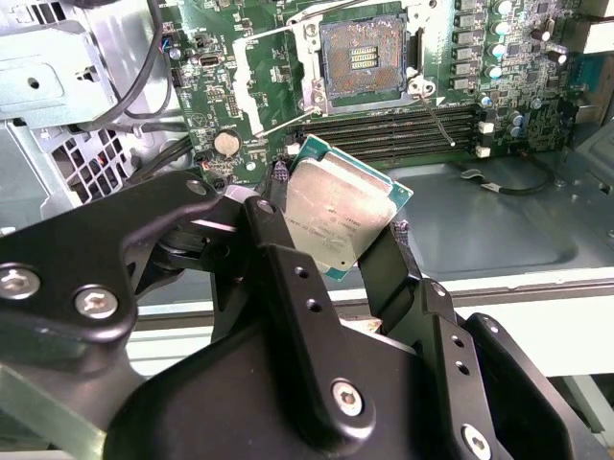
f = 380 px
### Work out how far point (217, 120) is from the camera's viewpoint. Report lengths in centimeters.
That's 30.0 centimetres.

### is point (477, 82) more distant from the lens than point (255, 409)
Yes.

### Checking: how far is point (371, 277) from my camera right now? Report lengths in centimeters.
14.7 centimetres.

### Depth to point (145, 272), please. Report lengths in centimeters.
About 10.0 centimetres.

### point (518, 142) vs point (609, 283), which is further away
Looks like point (518, 142).

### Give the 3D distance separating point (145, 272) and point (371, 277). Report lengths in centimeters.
Estimated: 8.3 centimetres.

